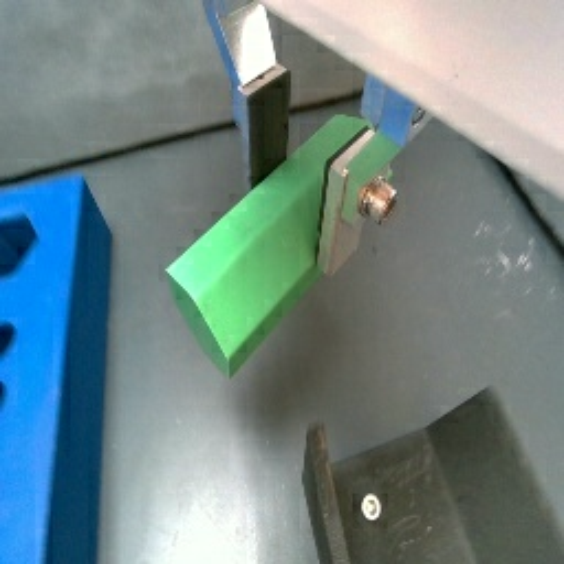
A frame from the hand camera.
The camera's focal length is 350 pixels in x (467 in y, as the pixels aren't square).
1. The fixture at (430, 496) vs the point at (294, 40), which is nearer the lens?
The fixture at (430, 496), I think.
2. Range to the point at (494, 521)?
It's about 17.1 cm away.
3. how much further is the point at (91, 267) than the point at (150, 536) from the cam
By about 4.6 cm.
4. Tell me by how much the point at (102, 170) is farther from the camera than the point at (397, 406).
10.3 cm behind.
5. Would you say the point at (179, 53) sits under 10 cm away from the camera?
no
